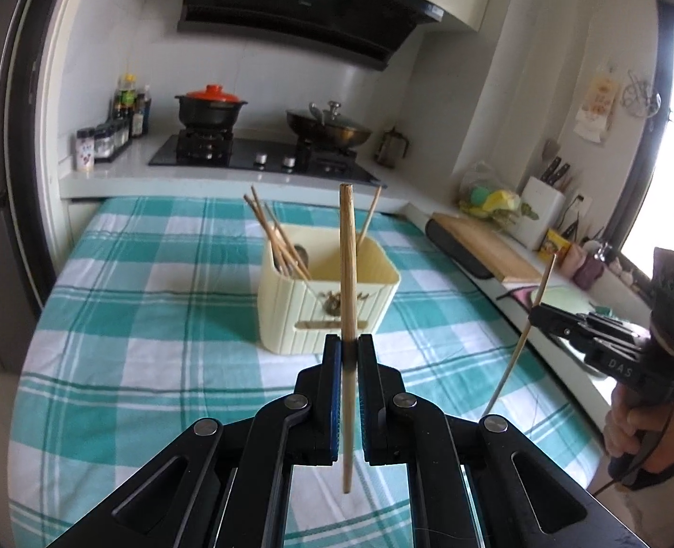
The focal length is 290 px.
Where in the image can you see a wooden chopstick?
[347, 249]

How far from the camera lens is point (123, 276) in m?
0.387

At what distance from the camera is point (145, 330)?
326 millimetres

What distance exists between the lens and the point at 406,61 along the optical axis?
1.104m

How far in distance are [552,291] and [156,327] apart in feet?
2.793

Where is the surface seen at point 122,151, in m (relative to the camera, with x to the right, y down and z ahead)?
(-0.678, -0.376, 0.678)

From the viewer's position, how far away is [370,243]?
0.425 m

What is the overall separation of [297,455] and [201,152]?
3.014 ft

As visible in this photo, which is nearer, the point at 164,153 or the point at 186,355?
the point at 186,355

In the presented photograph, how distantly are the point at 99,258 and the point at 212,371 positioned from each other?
1.037 feet

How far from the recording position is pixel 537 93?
0.754 metres

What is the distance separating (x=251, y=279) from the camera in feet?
1.570

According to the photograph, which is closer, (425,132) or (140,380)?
(140,380)

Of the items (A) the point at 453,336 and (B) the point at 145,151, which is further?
(B) the point at 145,151

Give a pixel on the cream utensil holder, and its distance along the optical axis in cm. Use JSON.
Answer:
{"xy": [291, 320], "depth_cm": 33.6}

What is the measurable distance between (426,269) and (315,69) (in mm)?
971

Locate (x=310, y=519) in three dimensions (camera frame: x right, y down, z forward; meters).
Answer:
(-0.027, 0.233, 0.206)

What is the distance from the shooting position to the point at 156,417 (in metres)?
0.243

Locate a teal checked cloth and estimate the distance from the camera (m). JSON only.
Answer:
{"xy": [158, 334], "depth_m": 0.330}

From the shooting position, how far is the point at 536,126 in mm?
795
